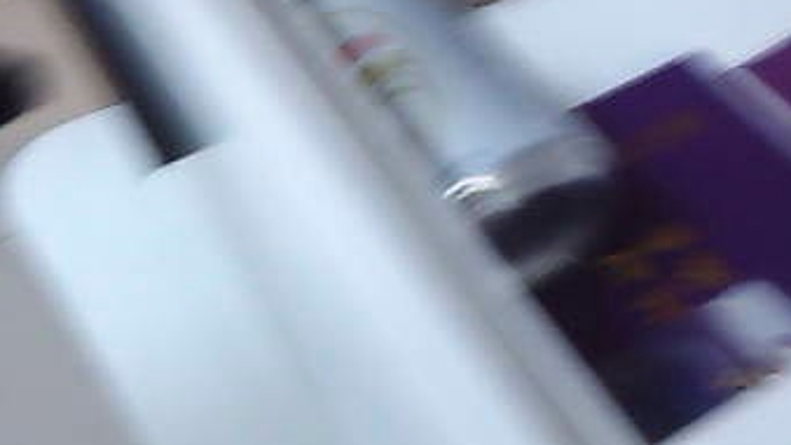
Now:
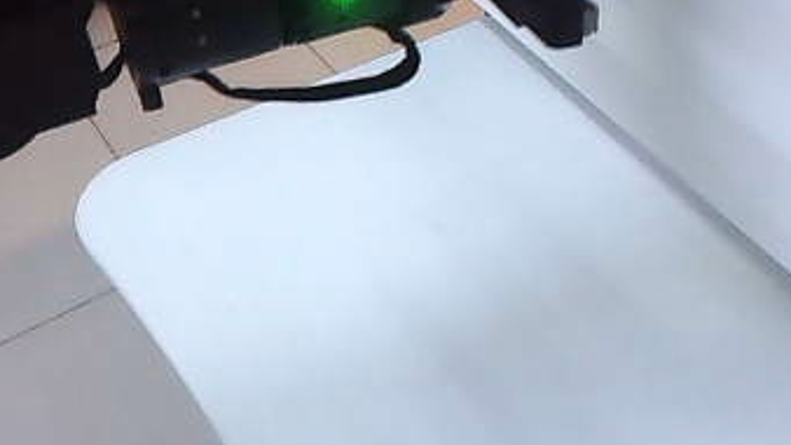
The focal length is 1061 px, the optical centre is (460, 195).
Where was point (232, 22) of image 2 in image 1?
moved
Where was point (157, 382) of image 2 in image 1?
hidden
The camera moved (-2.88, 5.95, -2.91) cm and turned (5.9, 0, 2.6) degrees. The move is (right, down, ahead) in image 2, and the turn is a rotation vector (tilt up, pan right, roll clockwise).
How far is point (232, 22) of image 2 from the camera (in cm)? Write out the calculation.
Same point in image 1: it moved, so can't triangulate
Estimated depth ~ 32.1 cm
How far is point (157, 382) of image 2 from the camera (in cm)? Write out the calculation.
Same point in image 1: hidden, so can't triangulate
Estimated depth ~ 151.6 cm
